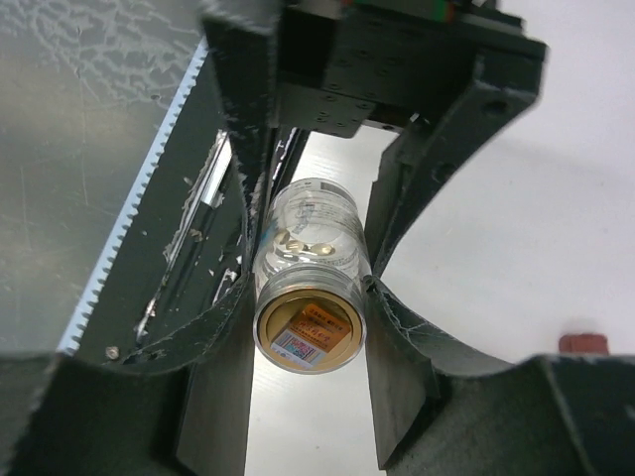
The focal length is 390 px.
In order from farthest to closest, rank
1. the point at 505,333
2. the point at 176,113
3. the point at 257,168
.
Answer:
the point at 176,113 > the point at 505,333 > the point at 257,168

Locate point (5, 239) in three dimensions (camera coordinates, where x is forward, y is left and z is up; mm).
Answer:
(362, 294, 0)

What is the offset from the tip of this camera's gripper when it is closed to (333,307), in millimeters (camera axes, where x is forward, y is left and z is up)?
(-22, -7, -6)

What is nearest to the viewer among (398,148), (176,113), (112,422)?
(112,422)

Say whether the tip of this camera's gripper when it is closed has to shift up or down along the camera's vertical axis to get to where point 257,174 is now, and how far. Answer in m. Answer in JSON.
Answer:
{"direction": "up", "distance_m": 0.041}

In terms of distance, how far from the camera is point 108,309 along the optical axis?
0.344 metres

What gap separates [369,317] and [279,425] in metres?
0.265

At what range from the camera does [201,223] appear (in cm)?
35.6

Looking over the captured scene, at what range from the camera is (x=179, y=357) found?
0.075 m

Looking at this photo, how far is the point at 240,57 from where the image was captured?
0.356 feet

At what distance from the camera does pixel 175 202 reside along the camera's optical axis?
35.9cm

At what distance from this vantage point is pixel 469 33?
0.349 ft

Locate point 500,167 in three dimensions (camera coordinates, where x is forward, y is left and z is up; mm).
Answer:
(354, -168, 66)

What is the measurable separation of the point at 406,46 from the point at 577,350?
29.6cm

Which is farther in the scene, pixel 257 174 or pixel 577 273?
pixel 577 273

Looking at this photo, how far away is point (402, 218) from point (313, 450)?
0.819 feet

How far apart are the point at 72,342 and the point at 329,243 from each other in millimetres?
308

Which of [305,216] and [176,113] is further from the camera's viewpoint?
[176,113]

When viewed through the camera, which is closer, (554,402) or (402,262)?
(554,402)

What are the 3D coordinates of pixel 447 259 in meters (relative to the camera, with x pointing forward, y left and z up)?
(0.342, -0.115, -0.018)

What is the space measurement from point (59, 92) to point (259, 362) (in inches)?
17.09

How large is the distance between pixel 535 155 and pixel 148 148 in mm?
364

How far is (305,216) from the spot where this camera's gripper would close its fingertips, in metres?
0.029

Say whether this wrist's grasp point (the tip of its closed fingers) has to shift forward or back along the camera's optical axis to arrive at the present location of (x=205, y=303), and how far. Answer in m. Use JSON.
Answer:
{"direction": "forward", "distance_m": 0.194}

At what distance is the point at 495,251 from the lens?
1.119ft

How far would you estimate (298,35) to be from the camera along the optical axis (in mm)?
128

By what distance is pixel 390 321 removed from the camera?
3.83 inches
